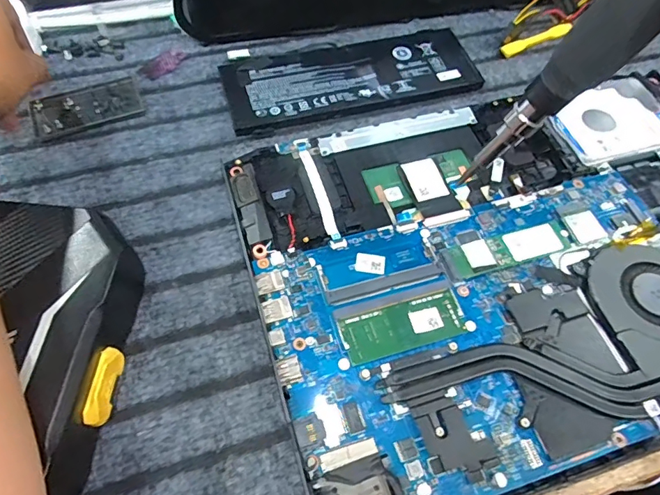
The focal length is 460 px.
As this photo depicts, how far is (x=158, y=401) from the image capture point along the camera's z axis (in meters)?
0.25

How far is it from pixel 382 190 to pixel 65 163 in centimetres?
22.8

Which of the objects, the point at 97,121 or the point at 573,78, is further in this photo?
the point at 97,121

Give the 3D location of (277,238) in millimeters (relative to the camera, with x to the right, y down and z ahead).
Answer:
(-34, -6, 294)

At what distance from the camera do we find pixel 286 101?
14.23 inches

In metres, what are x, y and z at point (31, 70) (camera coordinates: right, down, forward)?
(-0.184, -0.109, 0.283)

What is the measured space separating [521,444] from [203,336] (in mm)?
182

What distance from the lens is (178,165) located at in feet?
1.10

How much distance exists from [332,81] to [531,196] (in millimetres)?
177

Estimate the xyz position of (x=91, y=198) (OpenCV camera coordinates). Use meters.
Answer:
(-0.164, -0.034, 0.317)

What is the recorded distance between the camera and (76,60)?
1.263 feet

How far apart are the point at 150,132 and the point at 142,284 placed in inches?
5.14

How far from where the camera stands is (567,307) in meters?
0.27

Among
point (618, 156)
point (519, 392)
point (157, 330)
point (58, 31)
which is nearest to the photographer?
point (519, 392)

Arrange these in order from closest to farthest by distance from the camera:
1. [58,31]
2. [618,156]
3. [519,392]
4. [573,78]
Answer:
[573,78], [519,392], [618,156], [58,31]

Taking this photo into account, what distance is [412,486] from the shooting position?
224mm

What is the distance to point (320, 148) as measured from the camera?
33.3cm

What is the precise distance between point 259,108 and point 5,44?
0.16m

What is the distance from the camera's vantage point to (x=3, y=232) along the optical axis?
247 millimetres

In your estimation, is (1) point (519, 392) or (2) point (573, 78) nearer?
(2) point (573, 78)

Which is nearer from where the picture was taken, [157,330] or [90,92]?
[157,330]

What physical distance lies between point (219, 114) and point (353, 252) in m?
0.17

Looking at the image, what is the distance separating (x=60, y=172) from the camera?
327mm
